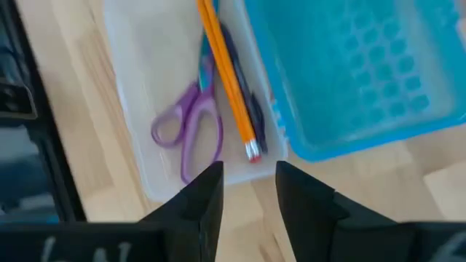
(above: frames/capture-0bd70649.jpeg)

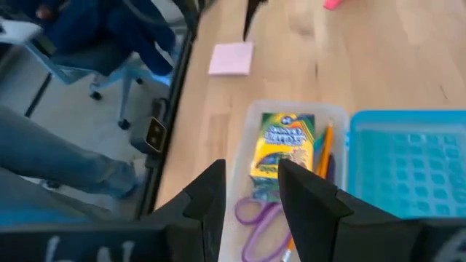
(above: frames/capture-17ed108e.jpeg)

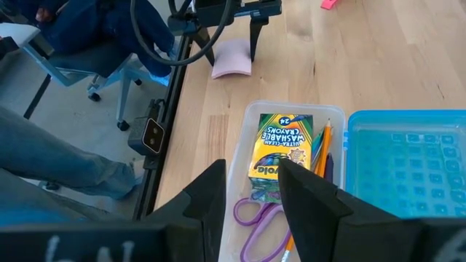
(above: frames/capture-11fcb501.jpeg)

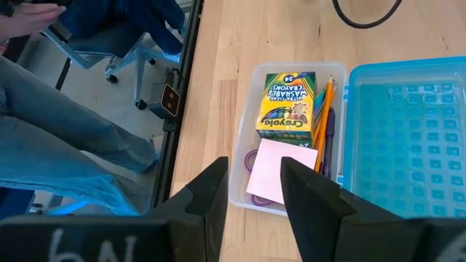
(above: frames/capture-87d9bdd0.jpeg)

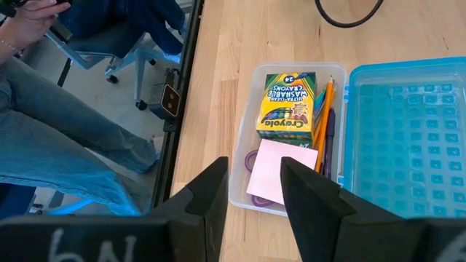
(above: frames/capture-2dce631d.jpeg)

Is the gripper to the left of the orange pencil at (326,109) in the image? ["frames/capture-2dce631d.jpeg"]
yes
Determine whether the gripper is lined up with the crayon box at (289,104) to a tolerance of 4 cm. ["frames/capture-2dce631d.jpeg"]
no
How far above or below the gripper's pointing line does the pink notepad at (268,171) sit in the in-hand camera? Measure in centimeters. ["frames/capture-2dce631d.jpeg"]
10.4 down
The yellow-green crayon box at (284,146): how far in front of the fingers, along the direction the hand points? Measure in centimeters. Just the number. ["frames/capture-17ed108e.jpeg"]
17.2
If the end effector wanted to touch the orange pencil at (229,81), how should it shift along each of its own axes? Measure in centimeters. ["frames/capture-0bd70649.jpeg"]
1.2 to the left, 2.1 up, 12.8 forward
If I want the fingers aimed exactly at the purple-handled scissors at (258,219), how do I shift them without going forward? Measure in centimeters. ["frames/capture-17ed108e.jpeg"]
2.3 to the right, 14.8 down
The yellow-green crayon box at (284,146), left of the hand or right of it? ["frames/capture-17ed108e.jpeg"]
right
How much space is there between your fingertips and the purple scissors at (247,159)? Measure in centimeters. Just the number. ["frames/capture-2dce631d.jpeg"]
23.5
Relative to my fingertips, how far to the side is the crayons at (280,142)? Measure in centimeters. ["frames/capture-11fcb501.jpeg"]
5.2 to the right
